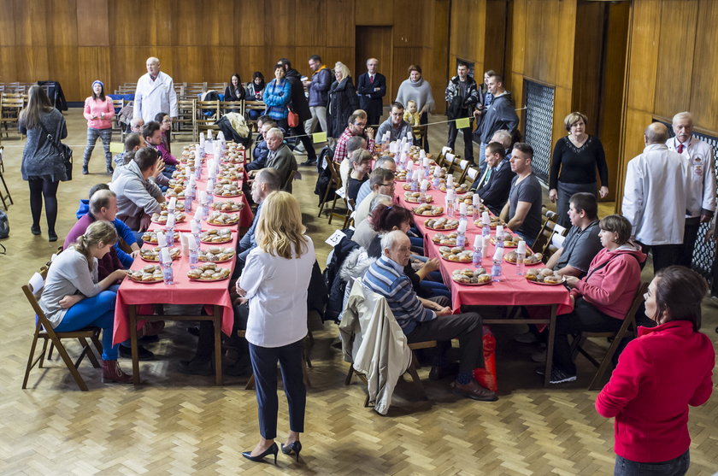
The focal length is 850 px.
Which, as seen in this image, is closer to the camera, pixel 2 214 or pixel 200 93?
pixel 2 214

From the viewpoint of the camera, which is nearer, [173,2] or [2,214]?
[2,214]

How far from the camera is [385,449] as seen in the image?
5.43 metres

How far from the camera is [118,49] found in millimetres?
20875

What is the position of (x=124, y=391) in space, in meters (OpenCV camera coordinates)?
(-1.72, 1.13, 6.21)

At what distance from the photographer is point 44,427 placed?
18.6 feet

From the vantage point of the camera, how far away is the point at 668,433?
144 inches

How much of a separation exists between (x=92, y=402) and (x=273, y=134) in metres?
4.32

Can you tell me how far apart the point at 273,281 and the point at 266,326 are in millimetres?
272

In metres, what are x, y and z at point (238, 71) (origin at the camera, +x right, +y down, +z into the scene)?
(-3.03, -4.17, 21.23)

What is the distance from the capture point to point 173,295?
19.8 ft

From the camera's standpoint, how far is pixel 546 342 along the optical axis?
269 inches

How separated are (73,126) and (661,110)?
1337cm

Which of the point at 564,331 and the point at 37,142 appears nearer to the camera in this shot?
the point at 564,331

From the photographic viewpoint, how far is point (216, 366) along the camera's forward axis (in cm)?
629

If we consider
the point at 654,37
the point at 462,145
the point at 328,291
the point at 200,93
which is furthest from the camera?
the point at 200,93

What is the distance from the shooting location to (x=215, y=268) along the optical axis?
6.34 metres

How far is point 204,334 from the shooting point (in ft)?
21.4

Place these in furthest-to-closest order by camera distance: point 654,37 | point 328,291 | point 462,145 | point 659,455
point 462,145
point 654,37
point 328,291
point 659,455

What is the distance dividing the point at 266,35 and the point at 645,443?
738 inches

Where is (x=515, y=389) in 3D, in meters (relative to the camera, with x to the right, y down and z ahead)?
(1.17, 1.13, 6.31)

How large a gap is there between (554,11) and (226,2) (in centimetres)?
1069

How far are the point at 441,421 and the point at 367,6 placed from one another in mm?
17013
